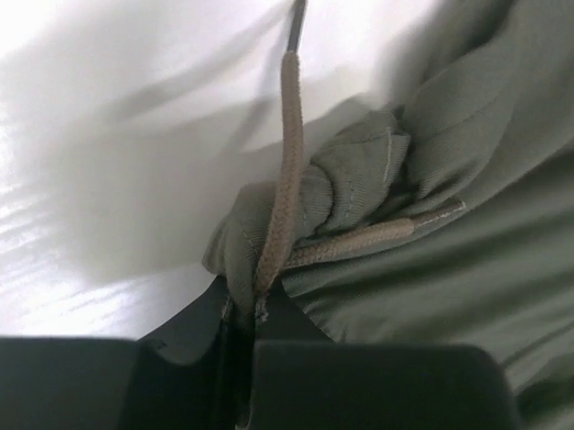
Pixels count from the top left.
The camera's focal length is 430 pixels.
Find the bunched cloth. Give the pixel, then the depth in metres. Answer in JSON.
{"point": [357, 166], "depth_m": 0.136}
